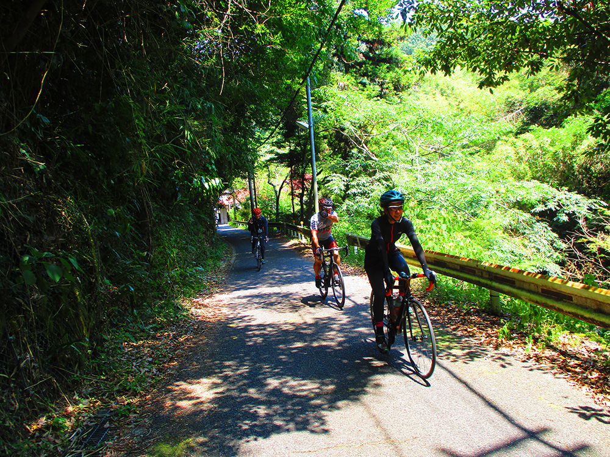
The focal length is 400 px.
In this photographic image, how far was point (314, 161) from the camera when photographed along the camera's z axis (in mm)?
17141

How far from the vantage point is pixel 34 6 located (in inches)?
131

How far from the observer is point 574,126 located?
16.8 metres

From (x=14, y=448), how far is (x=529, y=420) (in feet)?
13.5

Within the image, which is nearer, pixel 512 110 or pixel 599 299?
pixel 599 299

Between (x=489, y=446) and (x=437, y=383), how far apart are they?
119 cm

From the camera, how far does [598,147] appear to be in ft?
23.0

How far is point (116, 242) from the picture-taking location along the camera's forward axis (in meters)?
5.64

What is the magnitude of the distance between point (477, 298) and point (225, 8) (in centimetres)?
684

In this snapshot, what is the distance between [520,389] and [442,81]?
30.1m

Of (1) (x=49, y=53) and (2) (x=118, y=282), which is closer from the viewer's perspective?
(1) (x=49, y=53)

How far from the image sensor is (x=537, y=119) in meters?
22.2

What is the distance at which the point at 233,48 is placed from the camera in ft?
21.7

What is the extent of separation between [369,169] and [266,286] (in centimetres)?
953

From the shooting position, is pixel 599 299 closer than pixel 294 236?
Yes

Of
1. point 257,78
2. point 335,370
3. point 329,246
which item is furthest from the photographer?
point 257,78

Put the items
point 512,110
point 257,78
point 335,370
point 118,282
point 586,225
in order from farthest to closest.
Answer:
point 512,110, point 586,225, point 257,78, point 118,282, point 335,370

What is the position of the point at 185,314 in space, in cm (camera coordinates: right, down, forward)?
(-233, 168, 781)

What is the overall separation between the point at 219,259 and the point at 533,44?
13.8 m

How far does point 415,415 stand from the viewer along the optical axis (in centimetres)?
363

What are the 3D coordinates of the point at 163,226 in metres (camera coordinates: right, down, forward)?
(-3.03, -0.05, 8.55)

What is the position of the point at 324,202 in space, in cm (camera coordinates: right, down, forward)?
(39, -50, 779)

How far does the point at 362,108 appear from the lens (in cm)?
1820
